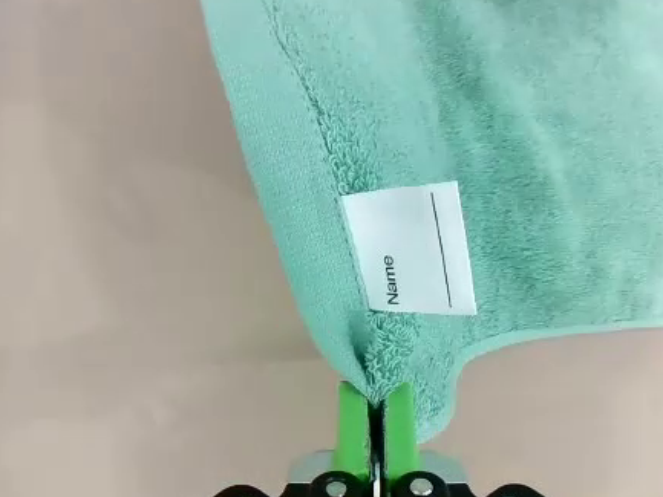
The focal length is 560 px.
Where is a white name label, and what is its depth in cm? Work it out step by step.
Pixel: (409, 250)
Endpoints: (357, 261), (466, 246)
Apparent span = √((466 − 357)² + (261 − 246)²) = 110 px
True span ≈ 2.9 cm
Distance = focal length × true span ÷ apparent span = 560 × 2.9 ÷ 110 = 14.8 cm
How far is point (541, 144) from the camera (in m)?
0.24
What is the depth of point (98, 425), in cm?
26.4
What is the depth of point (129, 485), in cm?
27.9
